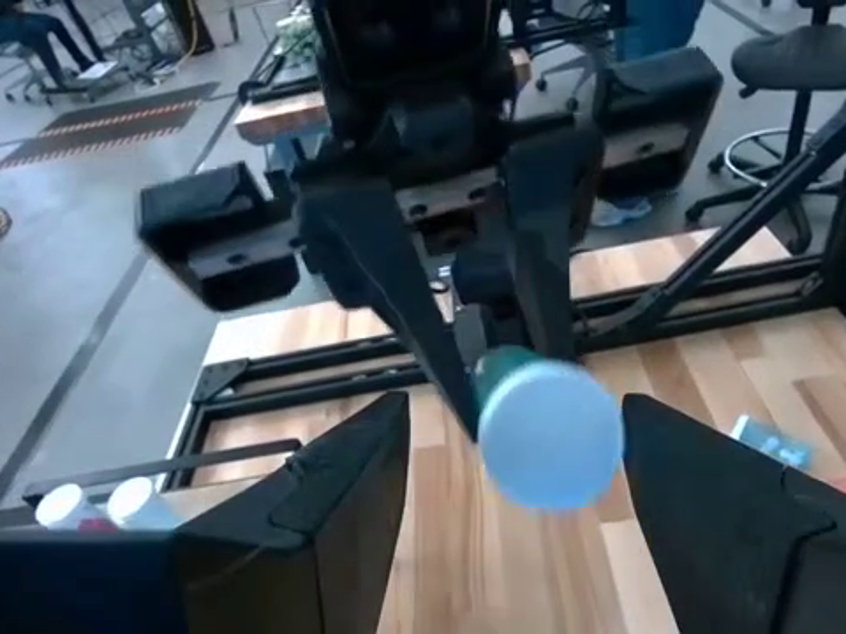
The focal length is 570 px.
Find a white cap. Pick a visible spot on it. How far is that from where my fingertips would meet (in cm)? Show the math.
Where the fingertips would meet: at (527, 421), depth ≈ 11.0 cm
White cap: at (550, 421), depth ≈ 9.7 cm
Forward = object depth − fingertip depth = 9.7 − 11.0 = -1.3 cm
Right of the fingertips ≈ 0.3 cm
Down from the fingertips ≈ -0.2 cm
Total distance = √(forward² + right² + down²) = √((-1.3)² + 0.3² + (-0.2)²) = 1.3 cm
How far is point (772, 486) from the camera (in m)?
0.07
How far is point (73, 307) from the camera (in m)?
2.52
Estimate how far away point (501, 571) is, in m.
0.48
